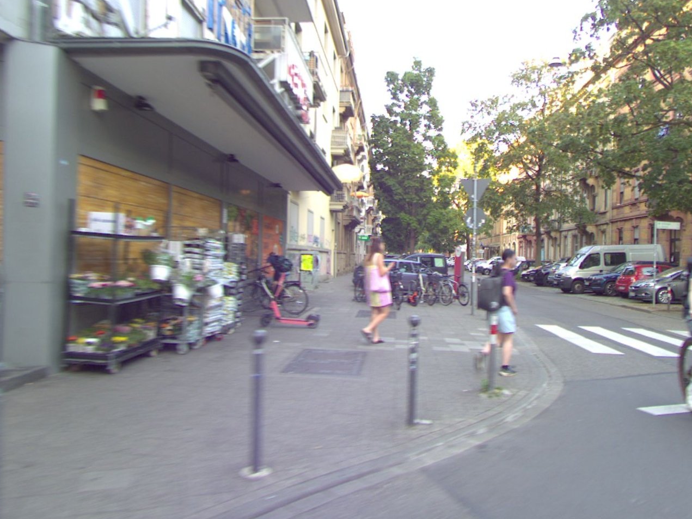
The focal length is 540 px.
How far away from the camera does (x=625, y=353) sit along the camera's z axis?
335 inches

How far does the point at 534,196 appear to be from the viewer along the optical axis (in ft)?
124

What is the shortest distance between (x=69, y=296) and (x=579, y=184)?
40546 millimetres

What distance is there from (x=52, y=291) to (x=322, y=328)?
514 centimetres

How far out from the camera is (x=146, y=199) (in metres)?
8.21

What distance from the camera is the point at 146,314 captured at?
25.1 ft

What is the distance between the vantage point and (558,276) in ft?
92.2

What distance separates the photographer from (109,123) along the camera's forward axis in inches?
279

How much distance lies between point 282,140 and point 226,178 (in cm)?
245

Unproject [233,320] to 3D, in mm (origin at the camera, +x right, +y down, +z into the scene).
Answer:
(-1957, 1018, 9464)

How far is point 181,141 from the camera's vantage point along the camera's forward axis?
9.43 m

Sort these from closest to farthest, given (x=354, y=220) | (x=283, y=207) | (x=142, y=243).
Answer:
(x=142, y=243) → (x=283, y=207) → (x=354, y=220)

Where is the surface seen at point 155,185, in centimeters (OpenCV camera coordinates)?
(-297, -111, 855)

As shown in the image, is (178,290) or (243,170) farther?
(243,170)

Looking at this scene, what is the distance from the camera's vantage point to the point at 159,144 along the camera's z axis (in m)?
8.59

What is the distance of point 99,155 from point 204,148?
3.86 m

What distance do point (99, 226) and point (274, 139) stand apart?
4082mm

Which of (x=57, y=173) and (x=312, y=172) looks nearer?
(x=57, y=173)

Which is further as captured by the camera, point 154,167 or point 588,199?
point 588,199

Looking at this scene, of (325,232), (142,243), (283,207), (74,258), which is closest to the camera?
(74,258)

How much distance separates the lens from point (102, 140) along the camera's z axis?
6946 mm

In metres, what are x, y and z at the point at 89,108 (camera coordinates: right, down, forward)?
(-3.12, -1.78, 6.65)

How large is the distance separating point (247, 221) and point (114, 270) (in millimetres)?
6559
